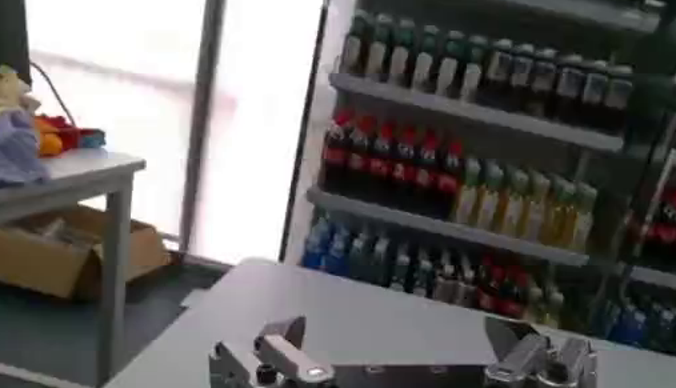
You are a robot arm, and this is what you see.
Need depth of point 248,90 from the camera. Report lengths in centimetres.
Maybe 200.7 cm.
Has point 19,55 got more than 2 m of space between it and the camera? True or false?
false
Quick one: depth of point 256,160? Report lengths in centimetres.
I'd estimate 205.1 cm.
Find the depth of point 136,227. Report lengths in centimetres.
Somewhere near 207.6 cm.
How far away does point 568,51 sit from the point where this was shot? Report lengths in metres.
Roughly 1.451 m from the viewpoint.
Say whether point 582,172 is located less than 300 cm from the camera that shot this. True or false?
true
